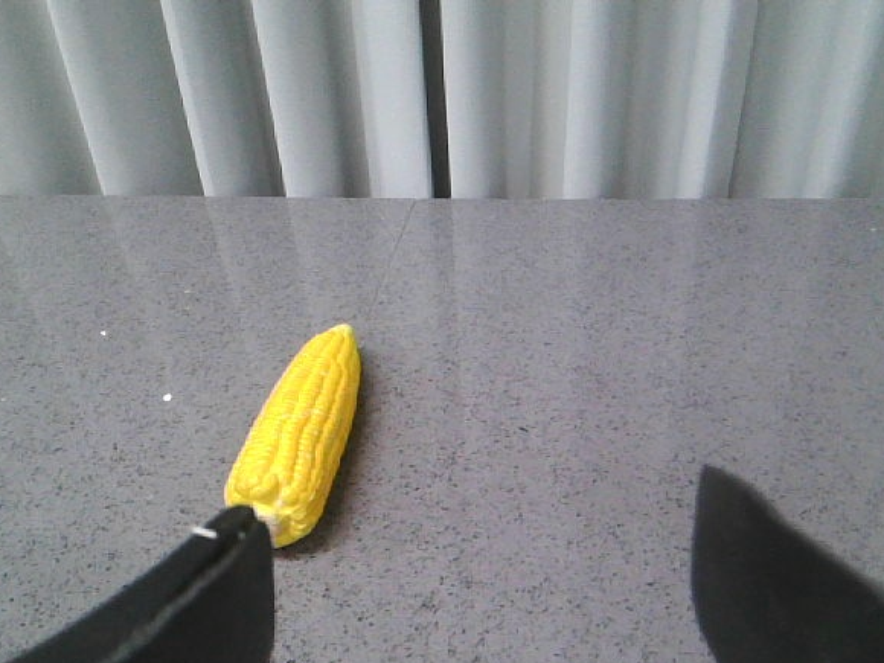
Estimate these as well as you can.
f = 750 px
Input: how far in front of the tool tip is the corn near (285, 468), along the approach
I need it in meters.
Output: Approximately 0.216m
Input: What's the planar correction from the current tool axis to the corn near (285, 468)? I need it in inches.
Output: Left by 3.7in and down by 4.2in
